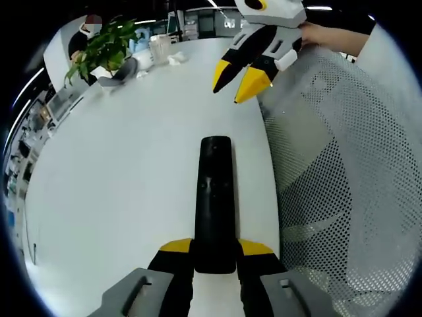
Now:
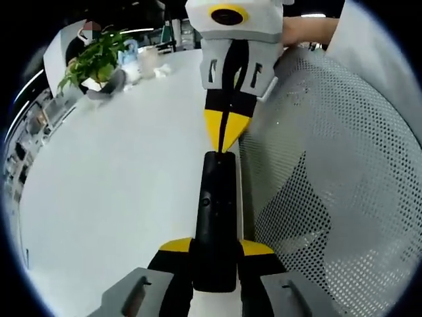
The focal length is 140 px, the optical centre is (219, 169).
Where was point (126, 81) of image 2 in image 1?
[138, 69]
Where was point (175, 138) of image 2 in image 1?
[201, 119]
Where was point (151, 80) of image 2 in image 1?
[164, 68]
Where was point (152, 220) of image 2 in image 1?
[185, 196]
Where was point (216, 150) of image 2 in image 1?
moved
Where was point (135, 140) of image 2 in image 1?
[158, 121]
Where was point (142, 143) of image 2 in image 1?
[166, 124]
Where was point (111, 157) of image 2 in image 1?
[132, 138]
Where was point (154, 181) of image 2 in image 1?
[185, 158]
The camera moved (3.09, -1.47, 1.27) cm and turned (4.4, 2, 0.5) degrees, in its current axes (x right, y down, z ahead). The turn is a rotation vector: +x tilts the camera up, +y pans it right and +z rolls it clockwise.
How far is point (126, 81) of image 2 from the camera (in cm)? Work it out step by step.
Same point in image 1: (138, 69)
Lens distortion: too large to triangulate
Depth ≈ 37.7 cm
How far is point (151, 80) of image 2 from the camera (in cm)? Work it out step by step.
Same point in image 1: (164, 68)
Lens distortion: too large to triangulate
Depth ≈ 38.9 cm
